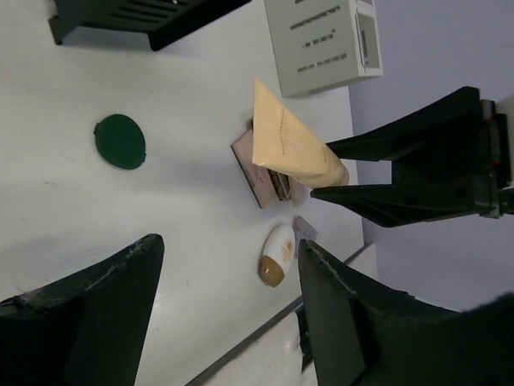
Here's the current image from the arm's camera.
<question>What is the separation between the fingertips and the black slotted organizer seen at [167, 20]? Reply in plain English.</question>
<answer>About 24.7cm from the black slotted organizer seen at [167, 20].</answer>
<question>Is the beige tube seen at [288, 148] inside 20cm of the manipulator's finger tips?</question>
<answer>Yep.</answer>
